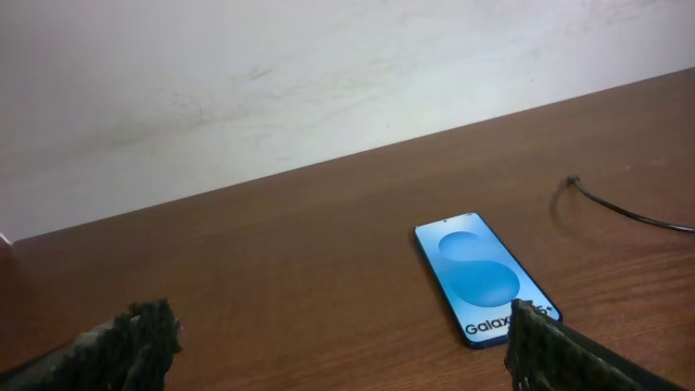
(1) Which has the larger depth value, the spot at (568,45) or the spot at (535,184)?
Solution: the spot at (568,45)
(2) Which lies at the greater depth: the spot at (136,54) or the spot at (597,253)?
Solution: the spot at (136,54)
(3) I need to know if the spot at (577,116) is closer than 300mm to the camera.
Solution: nope
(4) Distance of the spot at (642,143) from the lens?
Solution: ~458mm
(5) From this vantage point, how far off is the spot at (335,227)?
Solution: ~445mm
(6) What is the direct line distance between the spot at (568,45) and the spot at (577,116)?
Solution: ~127mm
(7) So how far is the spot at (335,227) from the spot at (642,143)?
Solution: ~417mm
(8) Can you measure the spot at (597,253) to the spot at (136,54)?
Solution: ~624mm
